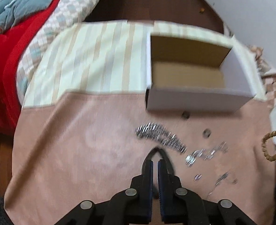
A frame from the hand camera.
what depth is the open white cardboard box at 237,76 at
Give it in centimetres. roughly 22.4 cm
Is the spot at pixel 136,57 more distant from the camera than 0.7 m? no
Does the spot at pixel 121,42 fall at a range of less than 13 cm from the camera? no
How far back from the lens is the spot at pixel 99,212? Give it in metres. roughly 0.065 m
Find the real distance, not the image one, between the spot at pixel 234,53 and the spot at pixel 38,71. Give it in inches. roughly 17.5 in
